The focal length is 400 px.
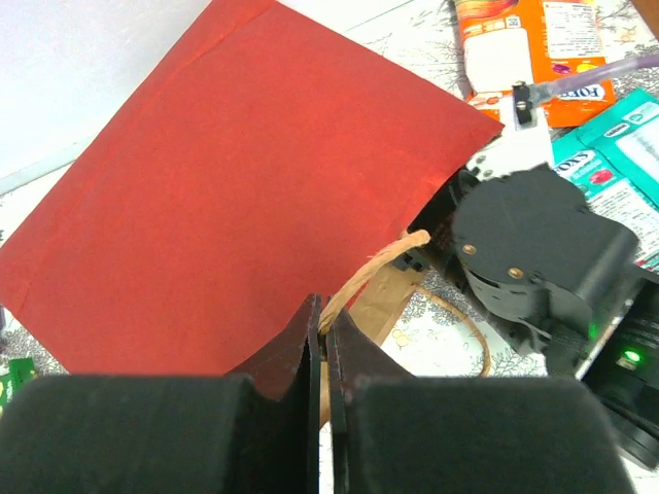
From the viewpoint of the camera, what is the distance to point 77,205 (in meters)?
0.290

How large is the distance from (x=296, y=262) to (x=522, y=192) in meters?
0.131

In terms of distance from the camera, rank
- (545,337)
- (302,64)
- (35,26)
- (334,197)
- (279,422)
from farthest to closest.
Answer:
(35,26) > (302,64) > (334,197) > (545,337) > (279,422)

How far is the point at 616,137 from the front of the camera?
34.1cm

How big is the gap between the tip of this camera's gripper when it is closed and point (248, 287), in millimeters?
109

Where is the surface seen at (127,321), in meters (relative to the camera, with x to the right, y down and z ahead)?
(-0.132, 0.044, 0.256)

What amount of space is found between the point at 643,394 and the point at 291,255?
0.614 ft

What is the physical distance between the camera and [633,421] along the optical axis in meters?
0.177

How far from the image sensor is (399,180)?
0.252 metres

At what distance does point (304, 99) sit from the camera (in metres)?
0.279

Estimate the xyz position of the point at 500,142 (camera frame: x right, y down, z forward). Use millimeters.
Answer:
(116, -76, 274)

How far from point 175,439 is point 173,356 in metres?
0.237

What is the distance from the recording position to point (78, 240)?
282mm

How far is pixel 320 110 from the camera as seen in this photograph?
27.4 cm

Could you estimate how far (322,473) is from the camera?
0.329 meters

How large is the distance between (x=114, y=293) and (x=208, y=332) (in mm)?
73

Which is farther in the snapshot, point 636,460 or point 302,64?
point 302,64

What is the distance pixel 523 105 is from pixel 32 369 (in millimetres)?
485

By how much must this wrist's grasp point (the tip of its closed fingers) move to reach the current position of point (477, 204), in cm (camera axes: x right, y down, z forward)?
(6.9, -4.0, 3.0)

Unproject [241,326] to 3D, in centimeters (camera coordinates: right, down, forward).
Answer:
(-5.5, 4.5, 24.2)

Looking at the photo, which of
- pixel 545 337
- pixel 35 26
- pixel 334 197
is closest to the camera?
pixel 545 337

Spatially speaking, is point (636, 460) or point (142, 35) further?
point (142, 35)

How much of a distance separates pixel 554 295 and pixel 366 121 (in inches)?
6.43

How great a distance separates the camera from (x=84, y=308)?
0.879 feet

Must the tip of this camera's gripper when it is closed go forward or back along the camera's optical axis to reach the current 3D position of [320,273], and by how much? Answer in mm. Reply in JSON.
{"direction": "forward", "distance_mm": 88}

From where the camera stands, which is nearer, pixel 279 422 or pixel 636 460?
pixel 279 422

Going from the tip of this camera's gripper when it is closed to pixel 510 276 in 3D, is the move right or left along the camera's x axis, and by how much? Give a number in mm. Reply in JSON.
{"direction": "right", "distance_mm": 76}
